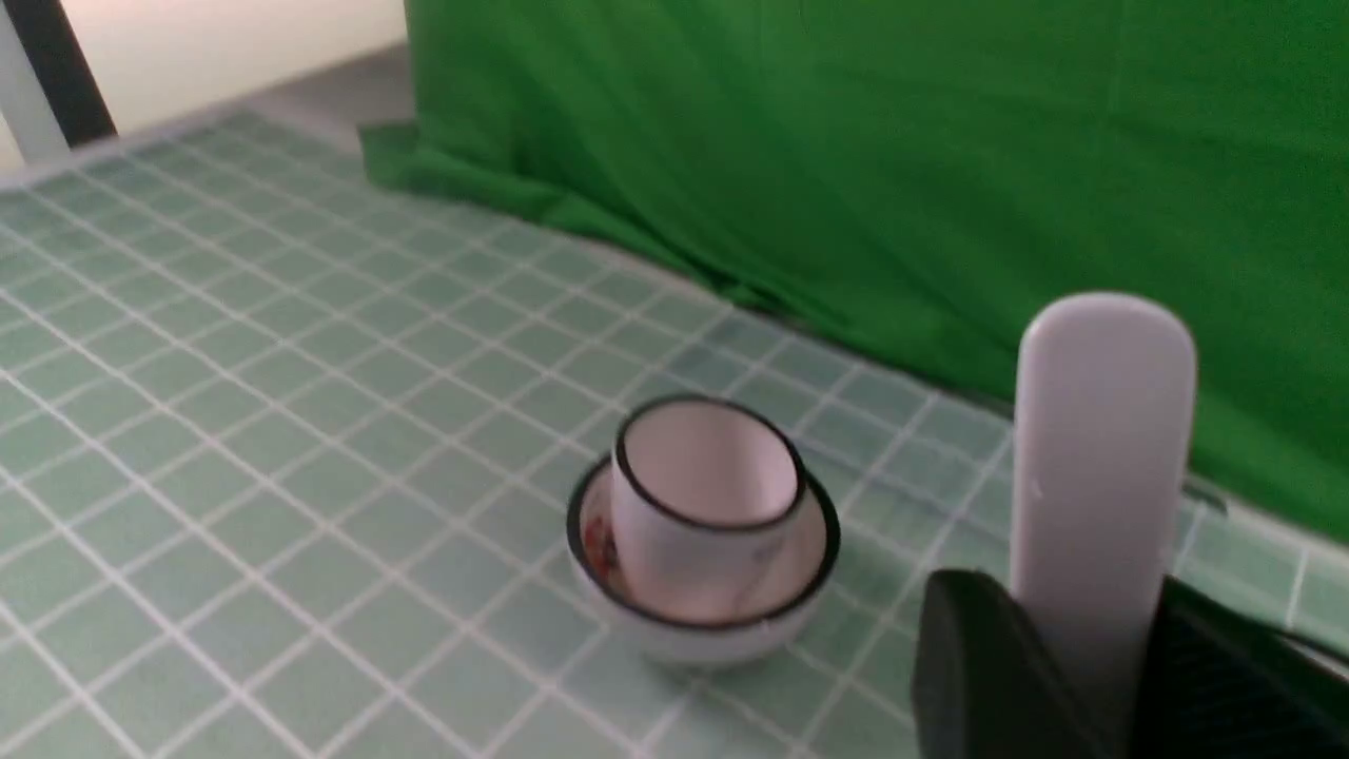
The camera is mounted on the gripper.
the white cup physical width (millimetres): 73
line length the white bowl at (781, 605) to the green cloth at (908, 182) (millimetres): 277
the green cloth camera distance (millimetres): 536
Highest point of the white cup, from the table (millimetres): 89
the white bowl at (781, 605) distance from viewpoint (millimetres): 365
